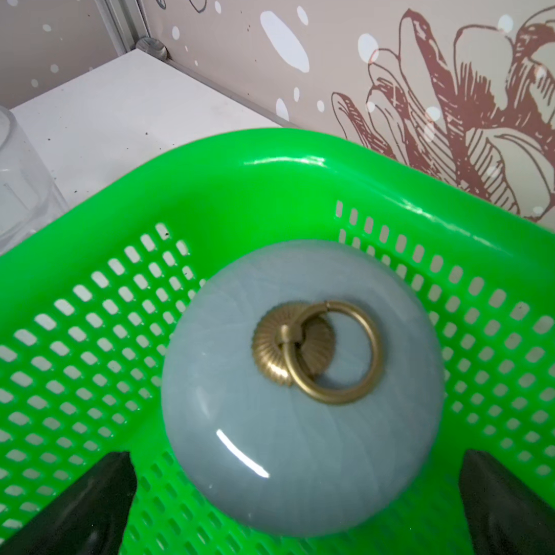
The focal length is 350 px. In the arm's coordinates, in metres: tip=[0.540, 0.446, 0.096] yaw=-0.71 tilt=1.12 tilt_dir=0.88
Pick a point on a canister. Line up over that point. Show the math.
Canister: at (301, 387)
Where the gripper would land: (294, 469)
Offset right in the picture ≈ 0.002 m
Offset up in the picture ≈ 0.010 m
Picture right, in the arm's axes = (cos(yaw), sin(yaw)) = (cos(-0.71), sin(-0.71)) = (0.758, -0.652)
Picture up, in the arm's axes = (-sin(yaw), cos(yaw)) = (0.652, 0.758)
Move = offset right × picture right + offset up × picture up = 0.002 × (0.758, -0.652) + 0.010 × (0.652, 0.758) = (0.008, 0.006) m
Target = tip + move = (0.540, 0.446) + (0.008, 0.006) = (0.548, 0.452) m
Length of the move = √(0.008² + 0.006²) = 0.010 m
Lined up already (within 0.02 m)? 0.010 < 0.02, so yes
